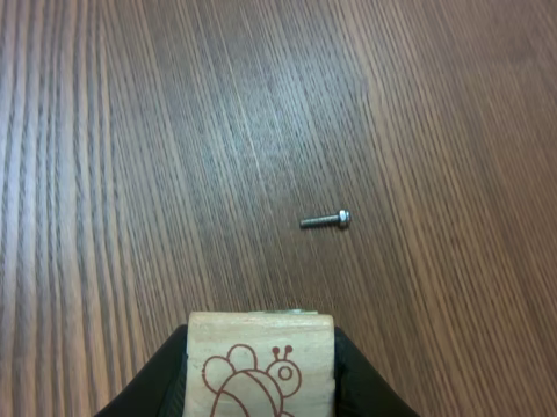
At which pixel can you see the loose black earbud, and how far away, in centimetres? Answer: I can't find the loose black earbud in this picture.
Point 450,277 is less than 30 cm from camera, true? Answer: Yes.
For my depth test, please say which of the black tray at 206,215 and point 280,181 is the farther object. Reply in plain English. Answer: No black tray in view, so I can't say.
How far from the camera would you say the bee-picture cube at 261,358 is? Reply in plain English. Answer: The distance from the camera to the bee-picture cube at 261,358 is 7.8 cm.
Report the depth value at point 472,257. Reply in plain English. Answer: From the lens, point 472,257 is about 17.7 cm away.
